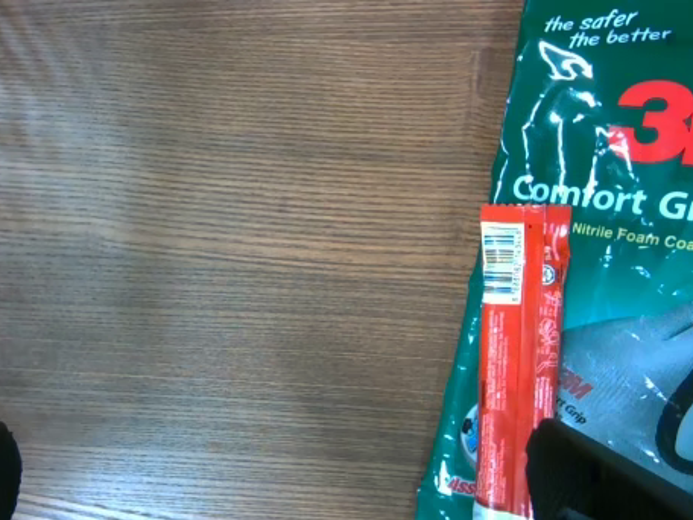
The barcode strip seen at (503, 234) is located 142 mm from the end effector's fingertips.
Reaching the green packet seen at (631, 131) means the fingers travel 133 mm to the right, 40 mm up and 116 mm forward.
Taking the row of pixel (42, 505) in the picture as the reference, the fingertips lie above it.
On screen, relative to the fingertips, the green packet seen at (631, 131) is higher.
